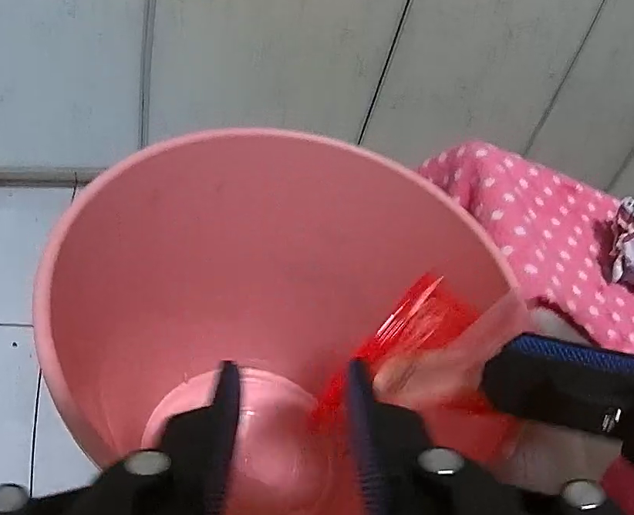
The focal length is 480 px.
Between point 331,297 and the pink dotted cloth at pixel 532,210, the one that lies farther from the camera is point 331,297.
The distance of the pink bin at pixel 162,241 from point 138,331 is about 60 mm.
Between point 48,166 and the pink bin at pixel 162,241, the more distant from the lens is point 48,166.
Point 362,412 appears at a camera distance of 99 mm.
